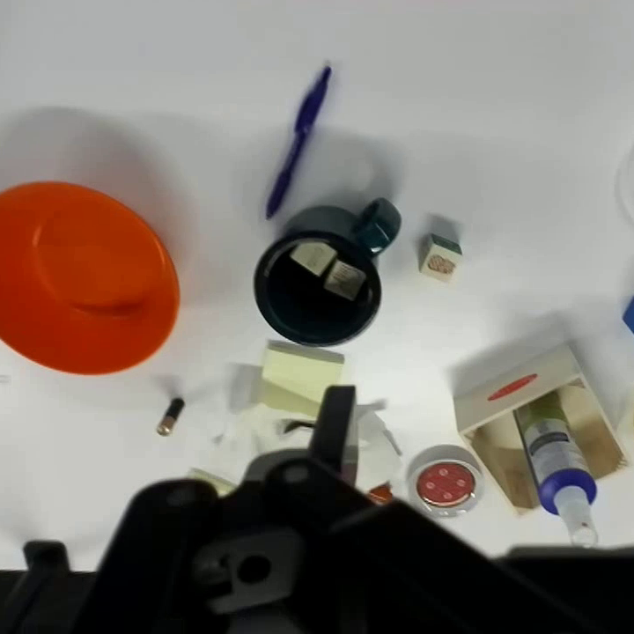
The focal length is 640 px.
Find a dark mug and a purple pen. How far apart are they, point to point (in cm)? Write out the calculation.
Dark mug: pixel (325, 222), depth ≈ 54.0 cm
Purple pen: pixel (300, 136), depth ≈ 55.5 cm
Gap across the image ≈ 8.0 cm
Depth gap = 55.5 − 54.0 = 1.5 cm
Total distance = √(gap across the image² + depth gap²) = √(8.0² + 1.5²) = 8.1 cm
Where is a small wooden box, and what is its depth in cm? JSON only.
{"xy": [502, 389], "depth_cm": 65.4}
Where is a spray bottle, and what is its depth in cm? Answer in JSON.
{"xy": [556, 449], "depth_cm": 59.1}
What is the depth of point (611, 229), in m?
0.605
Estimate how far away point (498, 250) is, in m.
0.613
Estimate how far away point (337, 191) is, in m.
0.584
